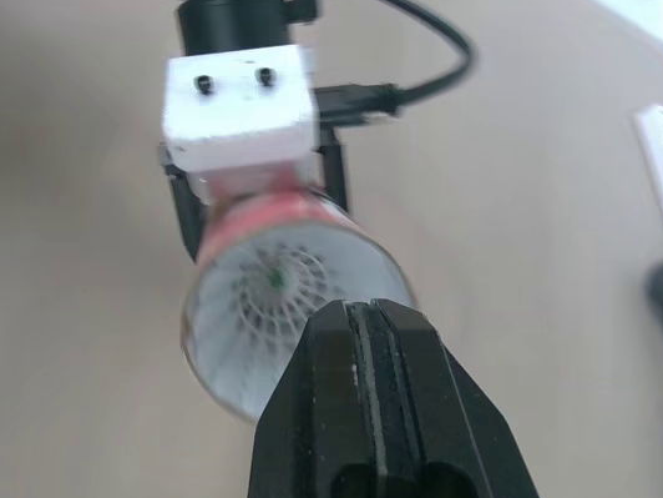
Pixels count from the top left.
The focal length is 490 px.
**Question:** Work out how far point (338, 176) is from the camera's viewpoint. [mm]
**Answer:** 218 millimetres

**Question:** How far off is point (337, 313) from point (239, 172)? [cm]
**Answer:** 9.2 centimetres

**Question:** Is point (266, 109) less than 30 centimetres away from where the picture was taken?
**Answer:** Yes

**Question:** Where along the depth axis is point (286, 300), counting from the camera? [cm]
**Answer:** 15.3 centimetres

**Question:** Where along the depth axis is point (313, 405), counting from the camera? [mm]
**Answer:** 62 millimetres

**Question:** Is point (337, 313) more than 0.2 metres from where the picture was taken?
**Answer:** No

